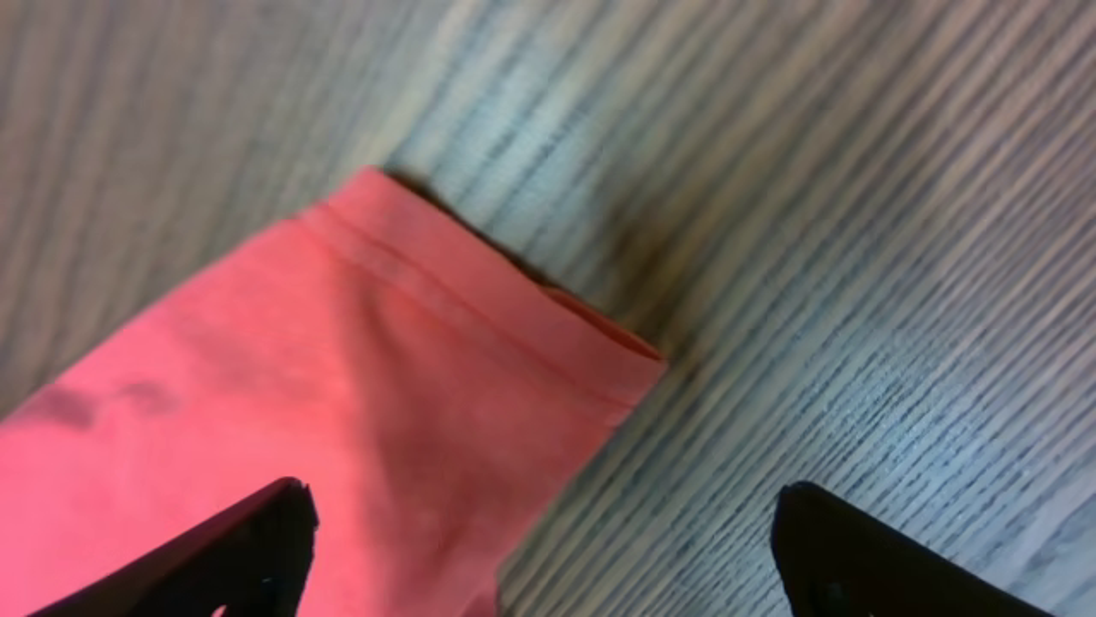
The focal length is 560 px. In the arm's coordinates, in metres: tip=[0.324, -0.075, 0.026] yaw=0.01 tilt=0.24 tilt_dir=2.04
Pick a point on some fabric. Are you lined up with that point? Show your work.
Fabric: pixel (360, 362)
Spot straight below the gripper: (559, 425)
Offset right in the image ≈ -0.048 m
Offset up in the image ≈ 0.013 m
Image right, in the arm's axes = (cos(yaw), sin(yaw)) = (cos(0.01), sin(0.01)) = (1.000, 0.010)
Image up, in the arm's axes = (-sin(yaw), cos(yaw)) = (-0.010, 1.000)
Move = offset right × image right + offset up × image up = -0.048 × (1.000, 0.010) + 0.013 × (-0.010, 1.000) = (-0.048, 0.013) m
Target = tip + move = (0.324, -0.075) + (-0.048, 0.013) = (0.276, -0.062) m
Length of the move = √((-0.048)² + 0.013²) = 0.050 m
Lined up (within 0.02 m)? 0.050 ≥ 0.02, so no
